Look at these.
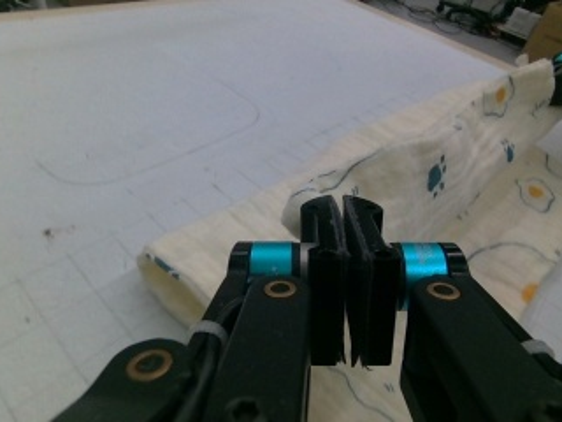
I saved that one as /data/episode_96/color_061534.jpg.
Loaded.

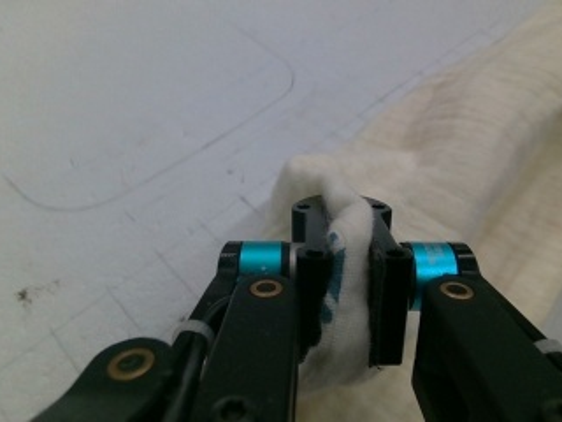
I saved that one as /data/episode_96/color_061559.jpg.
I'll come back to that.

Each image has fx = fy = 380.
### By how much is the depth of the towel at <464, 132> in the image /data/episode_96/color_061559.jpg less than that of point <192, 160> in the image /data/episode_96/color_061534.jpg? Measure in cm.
8.2cm

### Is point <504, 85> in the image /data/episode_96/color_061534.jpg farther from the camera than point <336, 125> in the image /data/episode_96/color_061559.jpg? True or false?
true

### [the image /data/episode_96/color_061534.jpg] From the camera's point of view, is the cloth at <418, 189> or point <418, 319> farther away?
the cloth at <418, 189>

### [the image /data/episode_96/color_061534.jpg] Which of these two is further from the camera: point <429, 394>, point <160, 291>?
point <160, 291>

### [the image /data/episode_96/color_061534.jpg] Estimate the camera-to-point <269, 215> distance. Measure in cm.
approximately 19.7cm

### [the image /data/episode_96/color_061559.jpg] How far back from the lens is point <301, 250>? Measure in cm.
approximately 8.7cm

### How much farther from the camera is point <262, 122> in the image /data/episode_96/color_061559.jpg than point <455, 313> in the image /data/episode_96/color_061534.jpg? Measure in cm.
12.4cm

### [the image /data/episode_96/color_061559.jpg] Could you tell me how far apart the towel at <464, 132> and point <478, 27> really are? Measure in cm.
approximately 16.5cm

